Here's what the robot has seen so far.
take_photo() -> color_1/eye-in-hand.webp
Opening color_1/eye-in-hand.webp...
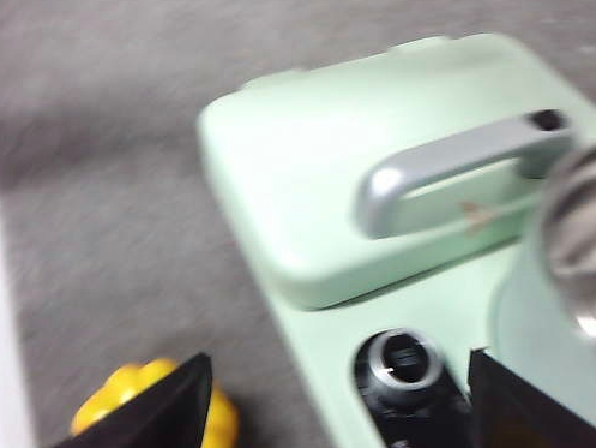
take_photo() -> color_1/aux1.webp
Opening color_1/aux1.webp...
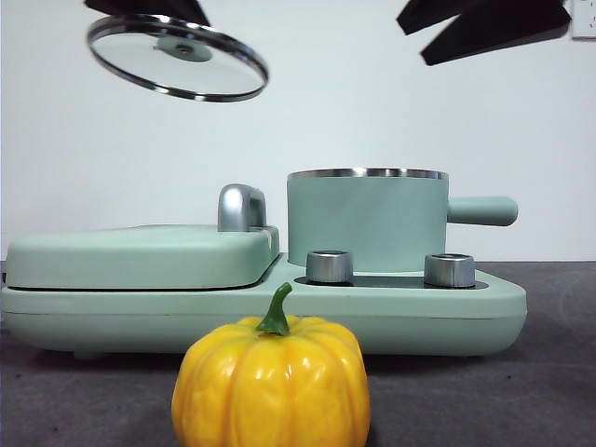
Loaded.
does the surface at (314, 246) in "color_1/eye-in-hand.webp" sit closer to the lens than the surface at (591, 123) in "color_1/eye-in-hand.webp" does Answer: yes
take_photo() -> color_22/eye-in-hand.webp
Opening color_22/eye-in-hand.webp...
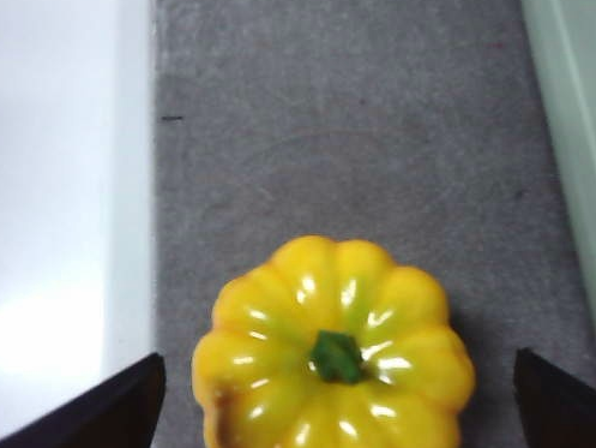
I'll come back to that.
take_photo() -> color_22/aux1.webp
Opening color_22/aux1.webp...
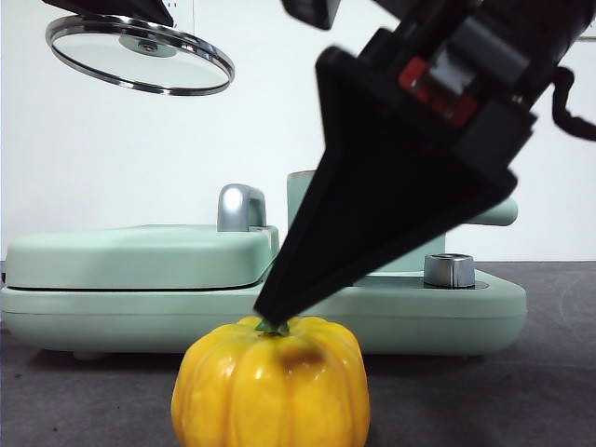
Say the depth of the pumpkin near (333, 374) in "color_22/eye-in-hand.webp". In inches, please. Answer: roughly 4.8 inches
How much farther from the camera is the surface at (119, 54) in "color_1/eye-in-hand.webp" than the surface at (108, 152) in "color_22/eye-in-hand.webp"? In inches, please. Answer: 13.1 inches
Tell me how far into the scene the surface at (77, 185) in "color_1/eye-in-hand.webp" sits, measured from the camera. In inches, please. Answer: roughly 17.3 inches
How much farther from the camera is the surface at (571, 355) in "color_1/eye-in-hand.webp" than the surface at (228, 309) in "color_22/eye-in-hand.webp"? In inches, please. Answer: 2.8 inches
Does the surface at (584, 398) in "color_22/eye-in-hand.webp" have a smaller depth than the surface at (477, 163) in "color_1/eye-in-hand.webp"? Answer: yes
